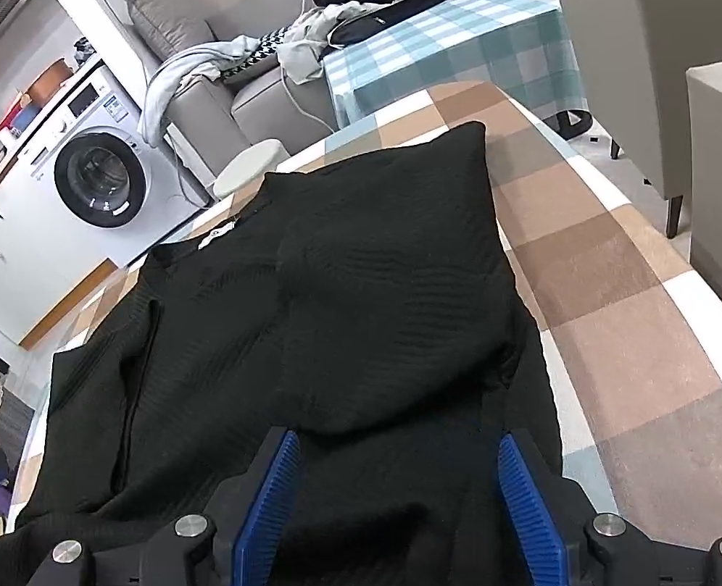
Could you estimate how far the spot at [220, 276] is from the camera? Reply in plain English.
The spot at [220, 276] sits about 40.3 cm away.
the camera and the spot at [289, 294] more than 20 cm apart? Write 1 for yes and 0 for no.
1
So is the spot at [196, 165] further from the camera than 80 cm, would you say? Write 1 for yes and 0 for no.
1
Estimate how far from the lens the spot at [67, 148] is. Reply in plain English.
I'd say 162.6 cm.
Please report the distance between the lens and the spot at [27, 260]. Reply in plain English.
It's roughly 207.1 cm from the lens.
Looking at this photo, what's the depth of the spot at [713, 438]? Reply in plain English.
13.9 cm, roughly.
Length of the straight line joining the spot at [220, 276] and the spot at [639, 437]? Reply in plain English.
Around 36.1 cm.
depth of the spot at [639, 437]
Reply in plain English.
Its depth is about 15.9 cm.
